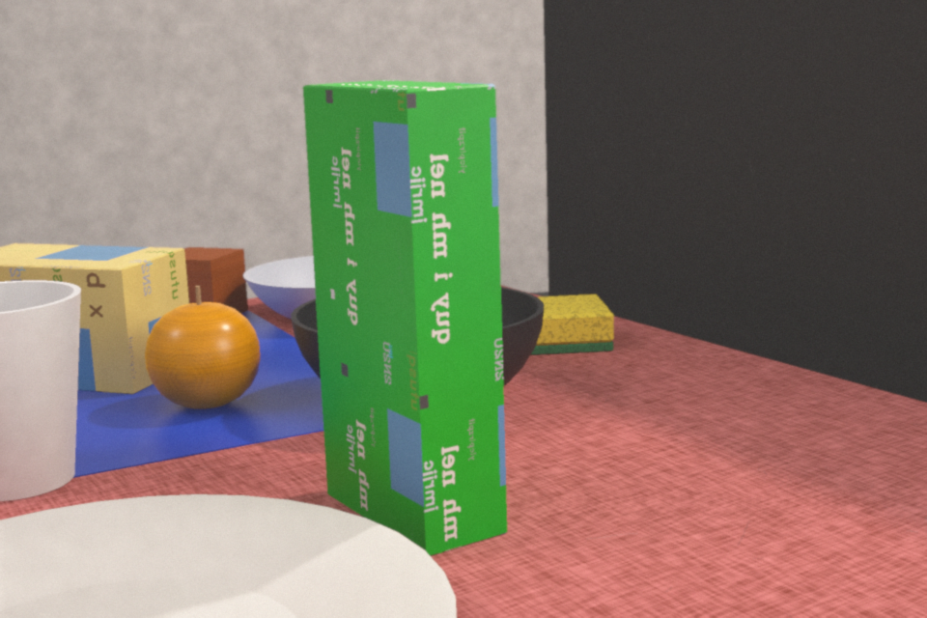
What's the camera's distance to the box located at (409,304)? The distance from the camera to the box located at (409,304) is 46.3cm.
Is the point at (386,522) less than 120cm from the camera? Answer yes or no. Yes.
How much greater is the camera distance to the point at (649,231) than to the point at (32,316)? Measured from the camera, the point at (649,231) sits behind the point at (32,316) by 46.8cm.
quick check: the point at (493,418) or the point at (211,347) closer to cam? Looking at the point at (493,418) and the point at (211,347), what sits nearer the lens is the point at (493,418).
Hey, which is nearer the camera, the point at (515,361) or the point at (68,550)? In the depth comparison of the point at (515,361) and the point at (68,550), the closer one is the point at (68,550).
